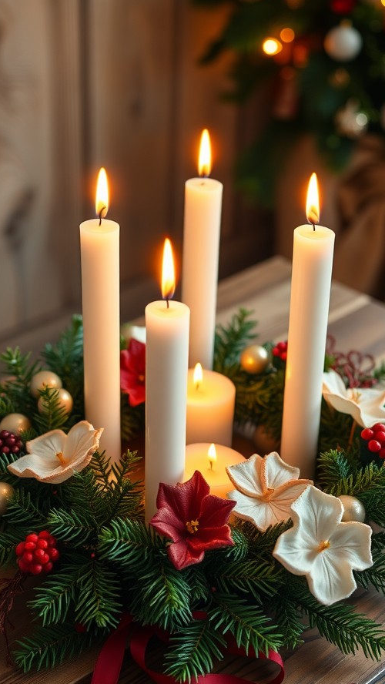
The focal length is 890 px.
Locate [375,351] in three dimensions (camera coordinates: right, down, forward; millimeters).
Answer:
(238, 13, 1157)

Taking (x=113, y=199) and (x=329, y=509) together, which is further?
(x=113, y=199)

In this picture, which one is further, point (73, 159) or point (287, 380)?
point (73, 159)

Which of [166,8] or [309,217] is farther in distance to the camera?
[166,8]

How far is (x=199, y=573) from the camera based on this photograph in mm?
740

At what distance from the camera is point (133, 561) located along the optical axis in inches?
28.3

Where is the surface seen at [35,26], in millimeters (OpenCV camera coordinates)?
(-328, -659, 1854)

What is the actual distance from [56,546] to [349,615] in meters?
0.26

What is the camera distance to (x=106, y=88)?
204 centimetres

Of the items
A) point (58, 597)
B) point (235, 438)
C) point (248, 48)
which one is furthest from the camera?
point (248, 48)

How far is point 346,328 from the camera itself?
1210mm

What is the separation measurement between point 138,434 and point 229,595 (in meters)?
0.27

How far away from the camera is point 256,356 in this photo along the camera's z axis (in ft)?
3.21

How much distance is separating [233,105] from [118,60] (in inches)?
14.1

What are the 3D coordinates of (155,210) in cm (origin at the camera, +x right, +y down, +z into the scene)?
(-9, -34, 229)

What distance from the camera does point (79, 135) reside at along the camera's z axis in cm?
204

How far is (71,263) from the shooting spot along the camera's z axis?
2.16 metres

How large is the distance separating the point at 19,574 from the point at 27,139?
1.37m

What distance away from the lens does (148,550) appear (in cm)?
73

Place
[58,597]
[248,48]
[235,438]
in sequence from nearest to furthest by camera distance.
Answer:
[58,597], [235,438], [248,48]

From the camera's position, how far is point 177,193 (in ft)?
7.59

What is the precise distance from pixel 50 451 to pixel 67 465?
4 cm

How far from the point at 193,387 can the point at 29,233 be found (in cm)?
124
